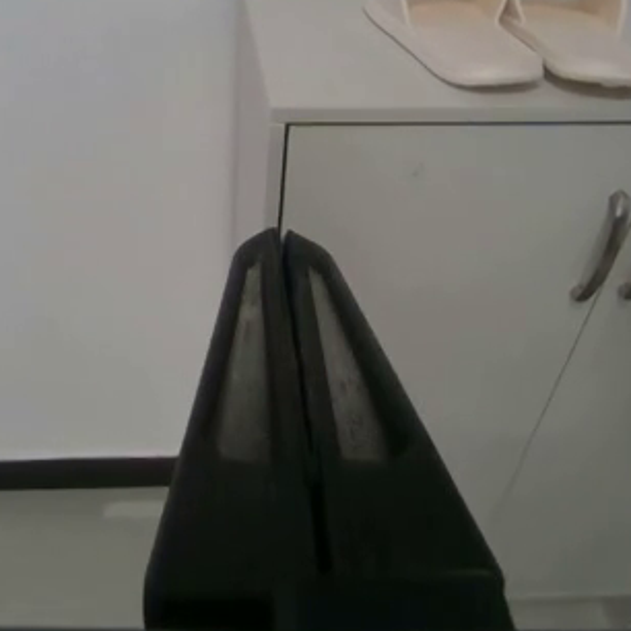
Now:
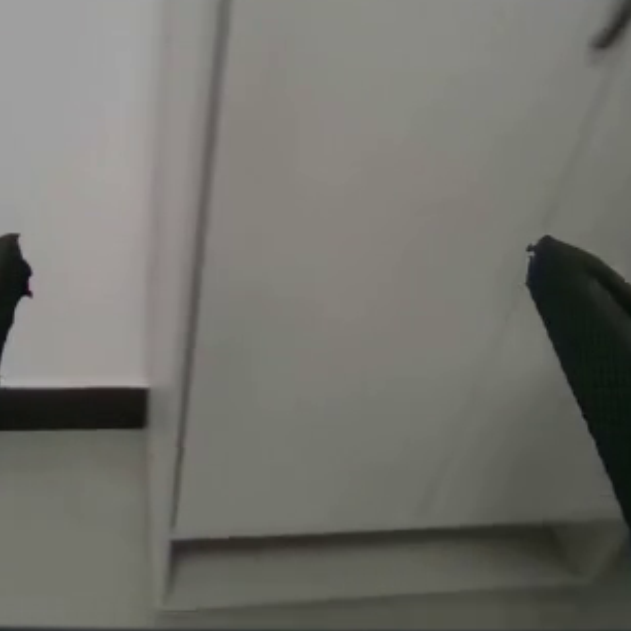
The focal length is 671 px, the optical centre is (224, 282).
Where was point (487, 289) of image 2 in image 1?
[500, 438]
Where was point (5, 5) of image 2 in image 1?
[108, 190]
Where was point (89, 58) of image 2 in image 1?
[176, 222]
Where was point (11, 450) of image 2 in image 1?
[120, 500]
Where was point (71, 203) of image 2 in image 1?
[164, 322]
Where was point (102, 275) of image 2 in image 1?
[190, 370]
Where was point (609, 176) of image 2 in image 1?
[596, 367]
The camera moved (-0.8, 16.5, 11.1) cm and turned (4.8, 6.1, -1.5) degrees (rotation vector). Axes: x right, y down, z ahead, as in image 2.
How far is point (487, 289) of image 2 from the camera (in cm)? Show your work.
In image 1: (500, 438)
Lens distortion: small
With the camera's turn undone = (500, 438) rotated by (-4.8, -6.1, 1.5) degrees = (420, 498)
Disparity in y = 498 - 289 = 209 px
Pixels from centre = 498 - 282 = 216 px
Depth = (focal length * move down - pixels from centre * move ahead) / disparity = (671 * 16.5 - 216 * 11.1) / 209 = (11071.5 - 2397.6) / 209 = 8673.9 / 209 = 41.5 cm
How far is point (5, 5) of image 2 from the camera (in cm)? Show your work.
In image 1: (108, 190)
Lens distortion: small
With the camera's turn undone = (108, 190) rotated by (-4.8, -6.1, 1.5) degrees = (36, 241)
Disparity in y = 241 - 5 = 236 px
Pixels from centre = 241 - 282 = -41 px
Depth = (focal length * move down - pixels from centre * move ahead) / disparity = (671 * 16.5 - (-41) * 11.1) / 236 = (11071.5 - (-455.1)) / 236 = 11526.6 / 236 = 48.8 cm
